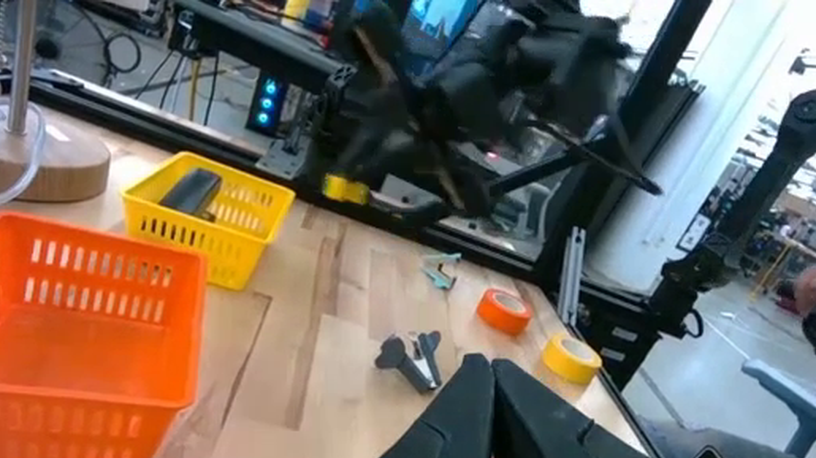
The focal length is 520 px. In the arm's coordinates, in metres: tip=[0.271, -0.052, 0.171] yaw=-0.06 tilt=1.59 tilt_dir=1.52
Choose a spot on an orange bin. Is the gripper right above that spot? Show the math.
Orange bin: at (67, 301)
Spot straight below the gripper: below the image
Gap right in the image ≈ -0.204 m
Gap up in the image ≈ 0.203 m
Image right, in the arm's axes = (cos(yaw), sin(yaw)) = (cos(-0.06), sin(-0.06)) = (0.998, -0.060)
Image up, in the arm's axes = (-sin(yaw), cos(yaw)) = (0.060, 0.998)
Move = gap right × image right + gap up × image up = -0.204 × (0.998, -0.060) + 0.203 × (0.060, 0.998) = (-0.191, 0.215) m
New position = tip + move = (0.271, -0.052) + (-0.191, 0.215) = (0.080, 0.163) m
Length of the move = √((-0.191)² + 0.215²) = 0.288 m
Lined up (within 0.02 m)? 0.288 ≥ 0.02, so no
